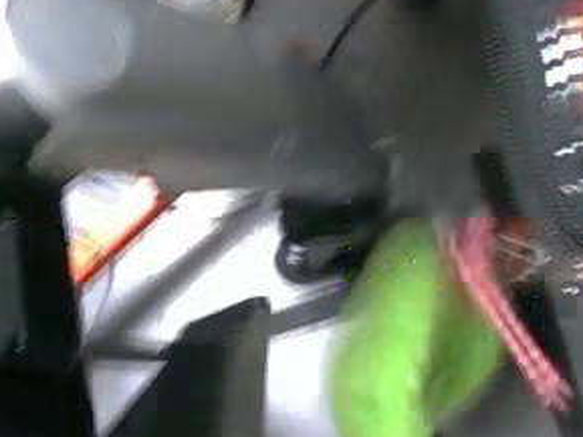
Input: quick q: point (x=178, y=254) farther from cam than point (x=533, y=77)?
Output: yes
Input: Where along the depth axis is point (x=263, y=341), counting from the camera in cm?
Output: 10 centimeters
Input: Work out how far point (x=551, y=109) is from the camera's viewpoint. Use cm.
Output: 19 centimeters
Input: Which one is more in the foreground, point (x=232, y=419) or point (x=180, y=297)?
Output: point (x=232, y=419)
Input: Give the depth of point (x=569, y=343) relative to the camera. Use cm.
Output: 10 centimeters
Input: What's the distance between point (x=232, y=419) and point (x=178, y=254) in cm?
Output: 92 centimeters
